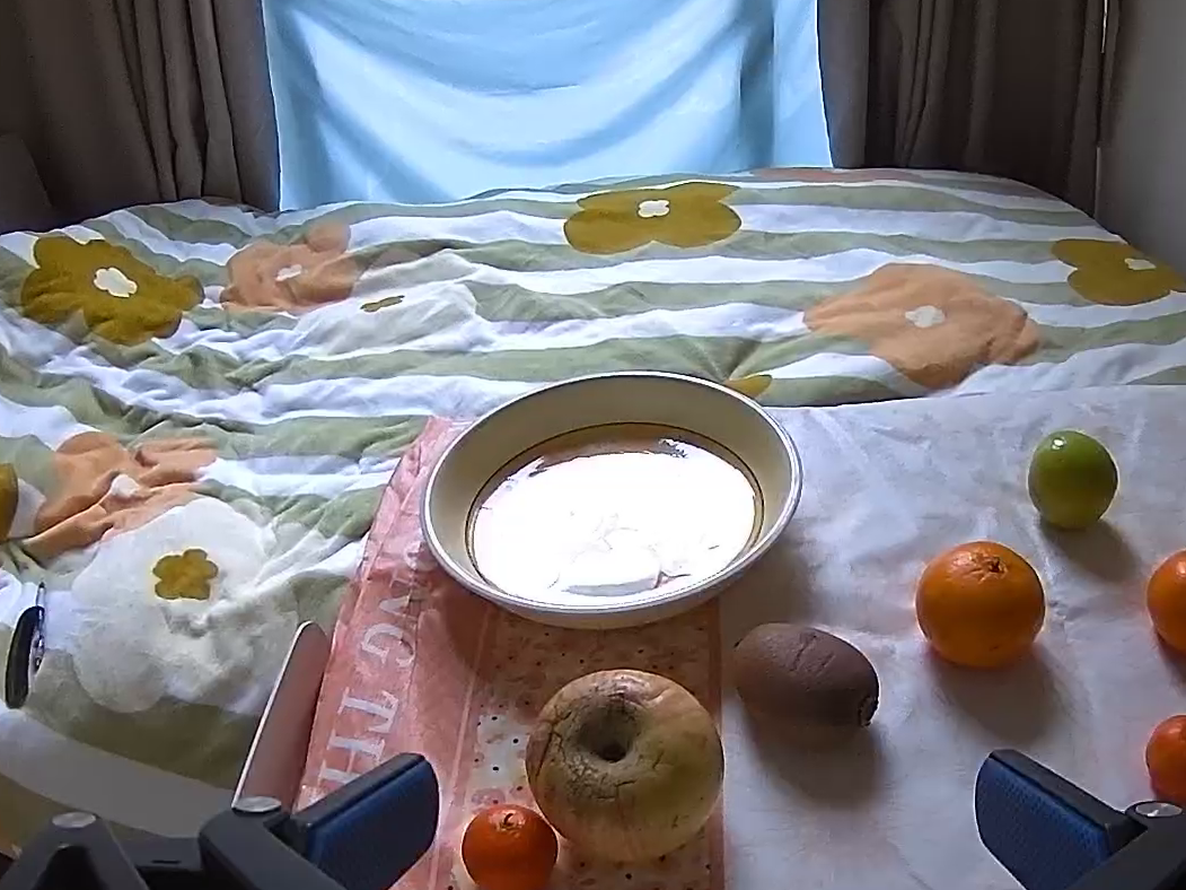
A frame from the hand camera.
[request] The brown kiwi at (794, 673): how wide? [inches]
[reply] 1.6 inches or so.
[request] What is the longest measurement of the brown kiwi at (794, 673)? [inches]
[reply] around 2.4 inches
[request] What's the z-distance of the brown kiwi at (794, 673) from the camera? [inches]
[reply] The brown kiwi at (794, 673) sits about 13.6 inches away.
